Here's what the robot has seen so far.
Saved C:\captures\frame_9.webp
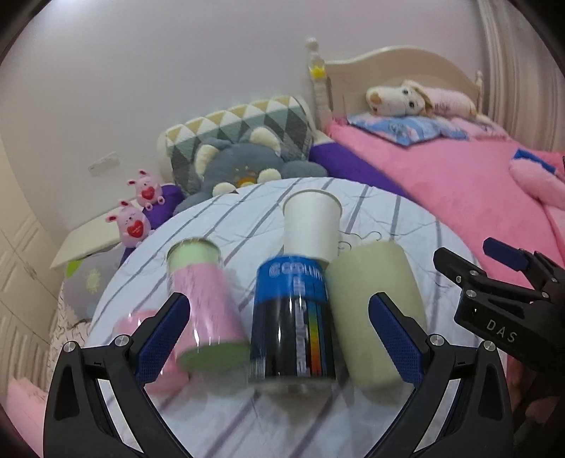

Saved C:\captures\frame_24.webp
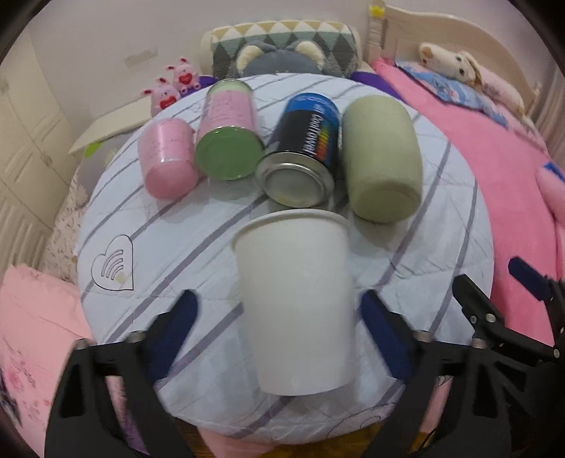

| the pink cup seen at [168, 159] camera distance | 16.8 cm |
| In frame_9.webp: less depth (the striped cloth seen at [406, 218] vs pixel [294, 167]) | The striped cloth seen at [406, 218] |
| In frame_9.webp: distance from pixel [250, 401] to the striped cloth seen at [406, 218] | 29.2 cm |
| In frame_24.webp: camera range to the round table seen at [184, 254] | 17.2 cm |
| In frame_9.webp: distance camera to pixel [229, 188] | 79.6 cm |
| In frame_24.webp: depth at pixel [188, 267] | 16.6 cm |
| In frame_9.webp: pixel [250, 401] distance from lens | 14.5 cm |
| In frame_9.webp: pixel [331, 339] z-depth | 14.6 cm |
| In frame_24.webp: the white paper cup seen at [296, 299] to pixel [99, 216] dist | 25.9 cm |
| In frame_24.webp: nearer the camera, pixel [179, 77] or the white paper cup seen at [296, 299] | The white paper cup seen at [296, 299] |
